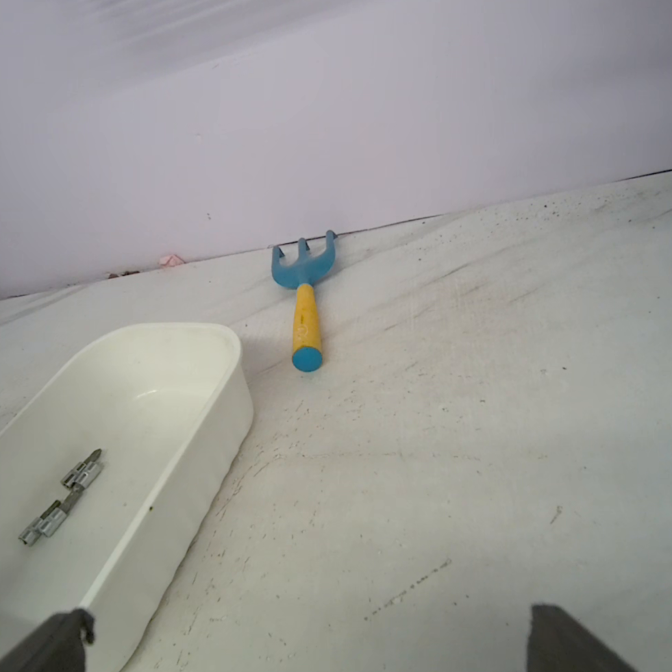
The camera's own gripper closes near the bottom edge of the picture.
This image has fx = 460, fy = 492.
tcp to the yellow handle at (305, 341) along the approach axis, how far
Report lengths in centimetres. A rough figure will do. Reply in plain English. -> Depth-wise, along the approach, the yellow handle at (305, 341) lies in front of the fingers by 29 centimetres.
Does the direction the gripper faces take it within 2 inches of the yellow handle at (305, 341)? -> no
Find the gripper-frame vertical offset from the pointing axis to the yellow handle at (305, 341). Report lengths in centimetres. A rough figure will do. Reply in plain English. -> The up/down offset of the yellow handle at (305, 341) from the tool axis, in the end effector's frame, is 6 centimetres down.
